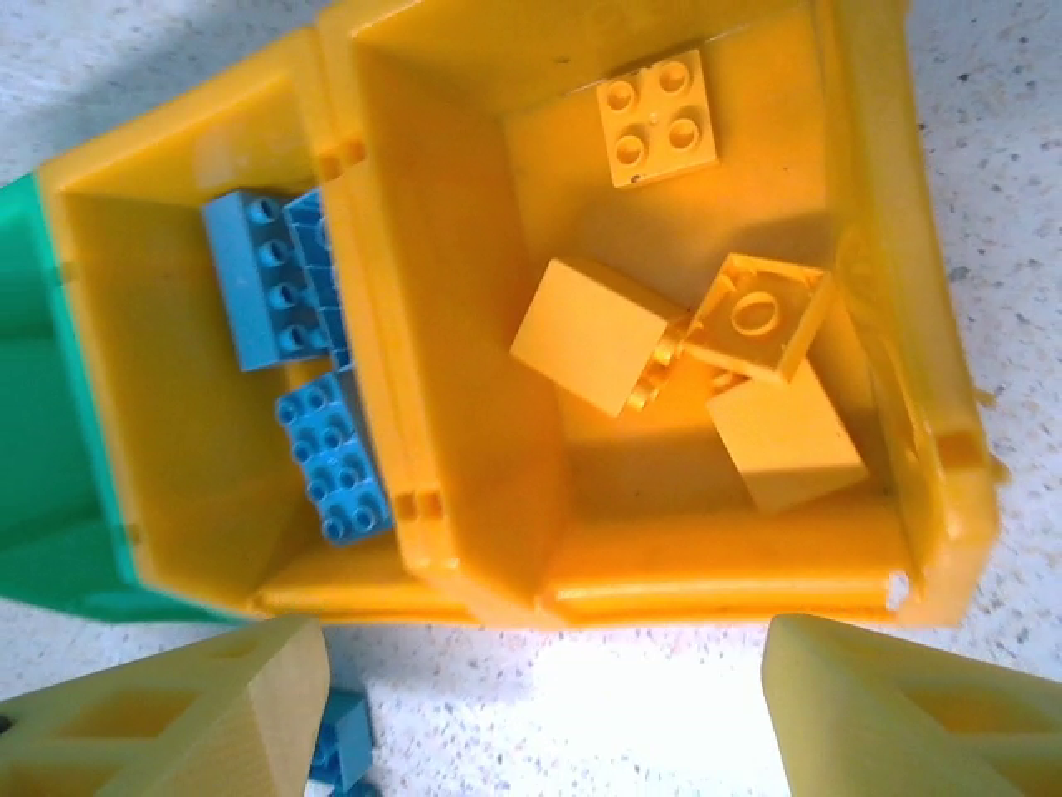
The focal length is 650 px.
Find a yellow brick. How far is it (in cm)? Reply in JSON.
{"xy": [787, 440], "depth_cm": 18.4}
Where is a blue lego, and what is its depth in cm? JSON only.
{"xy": [274, 324], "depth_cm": 23.7}
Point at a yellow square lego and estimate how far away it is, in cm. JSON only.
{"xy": [599, 332], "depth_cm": 18.3}
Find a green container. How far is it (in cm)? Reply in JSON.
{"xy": [63, 552], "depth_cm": 29.5}
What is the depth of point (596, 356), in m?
0.185
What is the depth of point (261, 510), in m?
0.253
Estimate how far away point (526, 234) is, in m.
0.221
